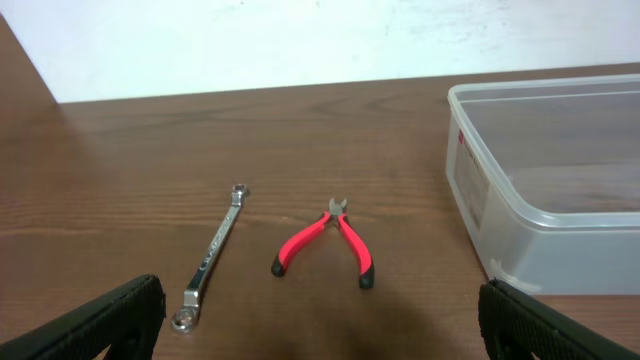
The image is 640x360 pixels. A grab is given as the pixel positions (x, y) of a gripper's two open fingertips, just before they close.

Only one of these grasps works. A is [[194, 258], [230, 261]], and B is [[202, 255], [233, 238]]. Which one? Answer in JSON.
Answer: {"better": "A", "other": "slips"}

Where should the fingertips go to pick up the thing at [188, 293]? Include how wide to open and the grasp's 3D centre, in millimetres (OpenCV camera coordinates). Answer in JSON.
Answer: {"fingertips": [[202, 246], [234, 247]], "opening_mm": 32, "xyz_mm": [-101, 64, 315]}

